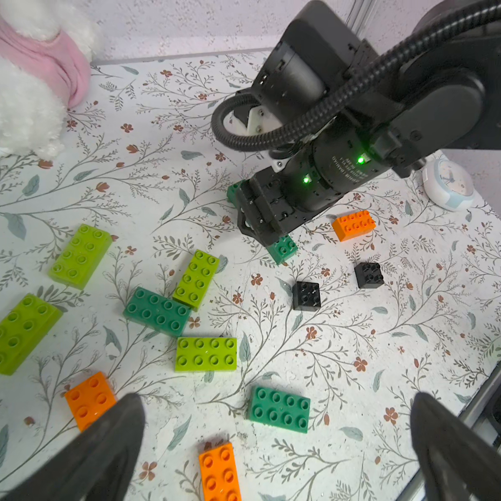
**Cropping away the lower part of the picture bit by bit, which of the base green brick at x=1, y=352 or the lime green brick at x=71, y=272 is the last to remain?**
The lime green brick.

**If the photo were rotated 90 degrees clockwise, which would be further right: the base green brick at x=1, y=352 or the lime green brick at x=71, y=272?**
The lime green brick.

